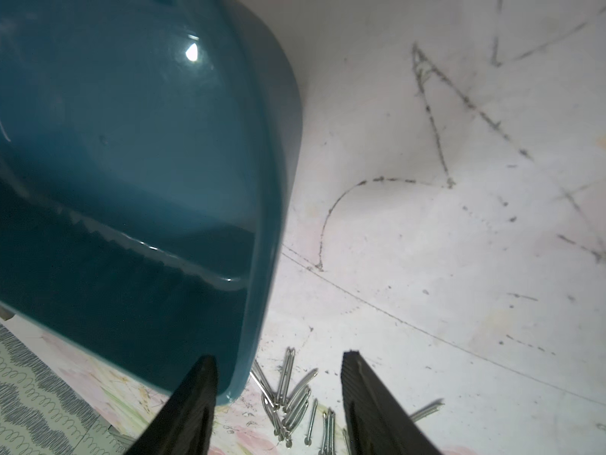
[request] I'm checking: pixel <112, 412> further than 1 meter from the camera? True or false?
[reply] false
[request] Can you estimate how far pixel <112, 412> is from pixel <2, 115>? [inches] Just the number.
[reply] 21.1
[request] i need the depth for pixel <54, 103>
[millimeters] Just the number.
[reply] 124
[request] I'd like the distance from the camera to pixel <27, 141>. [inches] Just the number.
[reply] 5.6
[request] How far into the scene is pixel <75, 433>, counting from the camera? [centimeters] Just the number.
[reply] 49.8
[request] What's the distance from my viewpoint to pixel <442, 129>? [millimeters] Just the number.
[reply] 95
